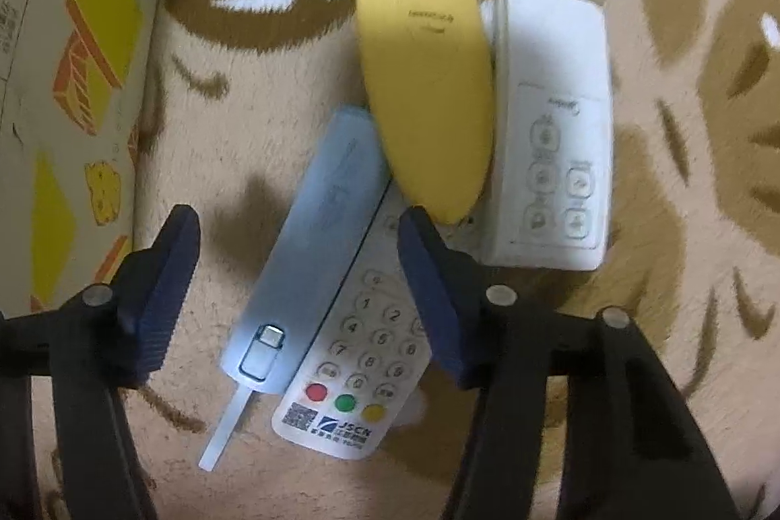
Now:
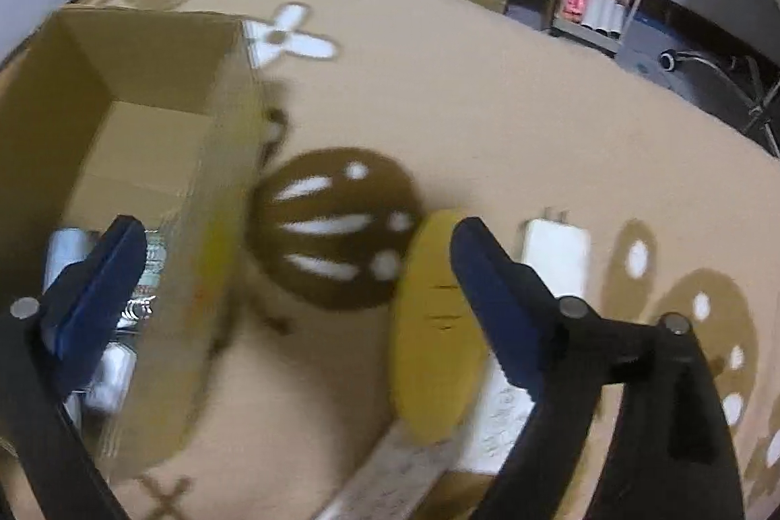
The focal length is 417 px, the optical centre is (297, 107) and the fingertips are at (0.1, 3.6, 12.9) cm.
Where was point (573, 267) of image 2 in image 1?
out of view
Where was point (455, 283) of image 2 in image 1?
out of view
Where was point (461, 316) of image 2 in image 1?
[441, 16]
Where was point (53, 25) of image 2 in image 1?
out of view
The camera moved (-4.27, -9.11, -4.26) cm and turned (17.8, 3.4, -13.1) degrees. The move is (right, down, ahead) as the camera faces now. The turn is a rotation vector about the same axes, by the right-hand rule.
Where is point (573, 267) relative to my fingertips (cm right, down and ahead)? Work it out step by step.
In image 1: out of view, so can't triangulate
Depth by eye: about 19.6 cm
Right of the camera: about 16.6 cm
Down from the camera: about 9.6 cm
Offset = (right, down, depth) - fingertips = (16.6, 9.6, 19.6) - (0.1, 3.6, 12.9) = (16.5, 6.0, 6.7) cm
Between the fingers? no
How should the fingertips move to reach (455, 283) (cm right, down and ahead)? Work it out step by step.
In image 1: out of view, so can't triangulate
Depth by eye: about 21.0 cm
Right of the camera: about 9.0 cm
Down from the camera: about 10.0 cm
Offset = (right, down, depth) - fingertips = (9.0, 10.0, 21.0) - (0.1, 3.6, 12.9) = (8.9, 6.4, 8.1) cm
Between the fingers? no
